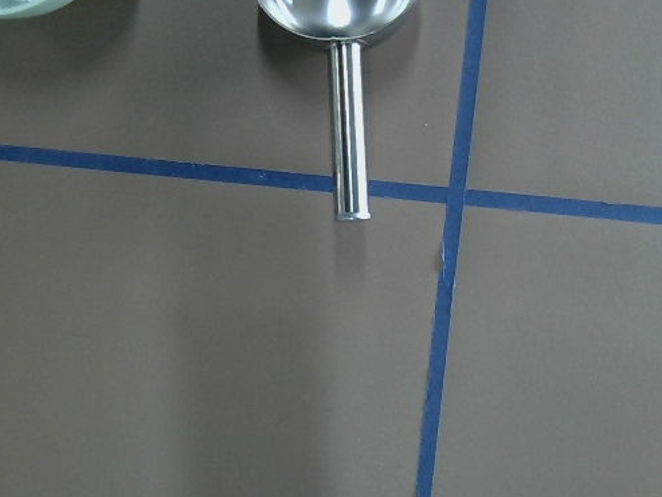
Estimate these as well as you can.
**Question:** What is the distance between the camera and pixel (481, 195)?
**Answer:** About 36.8 centimetres from the camera.

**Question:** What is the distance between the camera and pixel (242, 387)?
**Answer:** About 39.0 centimetres from the camera.

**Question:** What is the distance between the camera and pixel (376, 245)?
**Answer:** About 37.6 centimetres from the camera.

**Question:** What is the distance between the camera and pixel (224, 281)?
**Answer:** About 38.5 centimetres from the camera.

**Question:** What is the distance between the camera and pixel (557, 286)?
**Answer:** About 36.9 centimetres from the camera.

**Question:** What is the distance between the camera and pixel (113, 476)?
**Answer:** About 40.1 centimetres from the camera.

